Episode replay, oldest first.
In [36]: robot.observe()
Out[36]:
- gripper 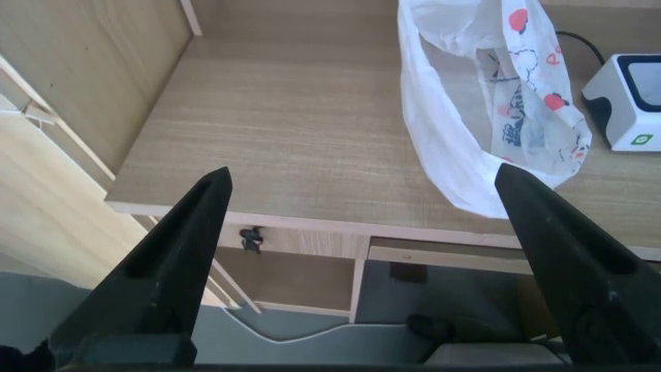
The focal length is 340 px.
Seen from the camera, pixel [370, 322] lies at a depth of 1021 mm.
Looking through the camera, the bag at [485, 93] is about 488 mm away.
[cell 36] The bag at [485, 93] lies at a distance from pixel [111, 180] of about 526 mm.
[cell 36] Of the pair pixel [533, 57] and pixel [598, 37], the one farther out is pixel [598, 37].
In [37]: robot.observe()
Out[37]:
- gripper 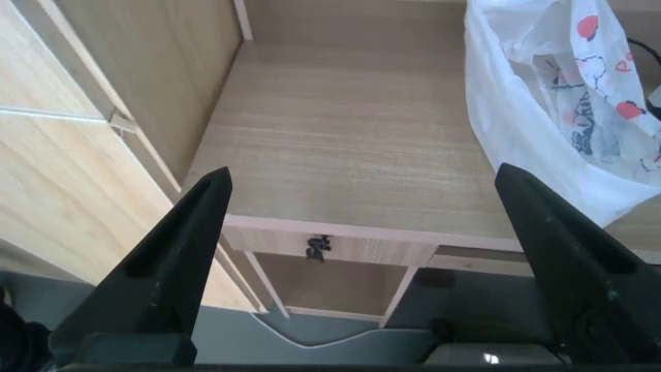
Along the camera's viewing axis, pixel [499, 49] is 367 mm out.
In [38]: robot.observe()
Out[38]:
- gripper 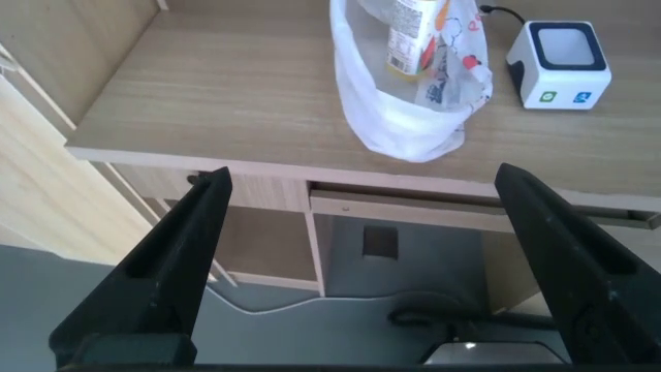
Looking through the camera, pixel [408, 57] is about 473 mm away.
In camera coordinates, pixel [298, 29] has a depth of 587 mm.
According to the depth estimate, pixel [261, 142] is 447 mm from the camera.
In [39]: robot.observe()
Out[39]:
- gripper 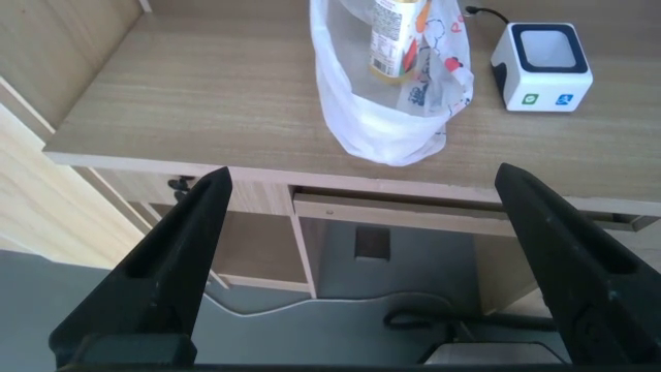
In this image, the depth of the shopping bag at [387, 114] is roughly 342 mm.
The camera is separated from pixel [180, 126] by 464 mm.
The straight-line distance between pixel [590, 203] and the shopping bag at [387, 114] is 273 mm.
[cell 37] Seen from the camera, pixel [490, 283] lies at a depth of 1077 mm.
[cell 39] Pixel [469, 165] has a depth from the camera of 425 mm.
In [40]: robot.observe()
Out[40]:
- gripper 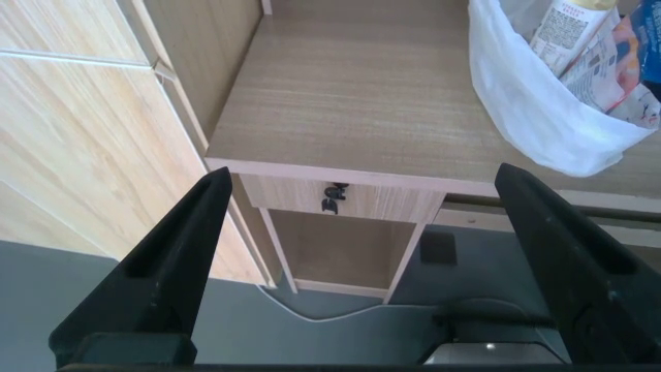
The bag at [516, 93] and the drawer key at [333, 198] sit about 256 mm from each other.
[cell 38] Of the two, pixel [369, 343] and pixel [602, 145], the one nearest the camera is pixel [602, 145].
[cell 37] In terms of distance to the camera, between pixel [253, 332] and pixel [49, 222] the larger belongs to pixel [253, 332].
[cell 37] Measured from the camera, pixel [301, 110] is 478 mm away.
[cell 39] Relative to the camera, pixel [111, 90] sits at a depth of 506 mm.
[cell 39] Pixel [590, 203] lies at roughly 403 mm from the camera.
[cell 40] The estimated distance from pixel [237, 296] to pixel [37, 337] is 587 mm.
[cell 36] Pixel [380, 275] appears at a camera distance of 1092 mm.
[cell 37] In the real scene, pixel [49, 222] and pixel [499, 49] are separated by 718 mm, point to point.
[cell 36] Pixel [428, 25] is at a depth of 496 mm.
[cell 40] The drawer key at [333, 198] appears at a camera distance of 471 mm.
